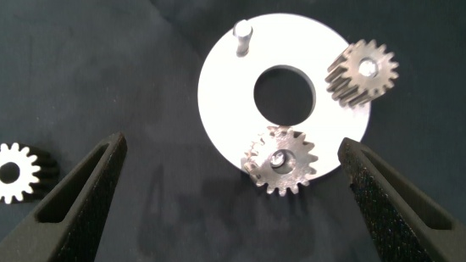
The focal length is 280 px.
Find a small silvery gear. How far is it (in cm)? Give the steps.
Location: (20, 170)
Opposite edges: (16, 142), (20, 201)
Size in the image = sqrt((20 - 16)^2 + (201 - 142)^2) = 59 px
True size ≈ 4.0 cm
Distance from the camera = focal length * true size / size in the image = 280 * 4.0 / 59 = 19.0 cm
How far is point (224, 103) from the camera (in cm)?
21.3
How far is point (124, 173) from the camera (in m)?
0.212
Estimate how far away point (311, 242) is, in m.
0.209
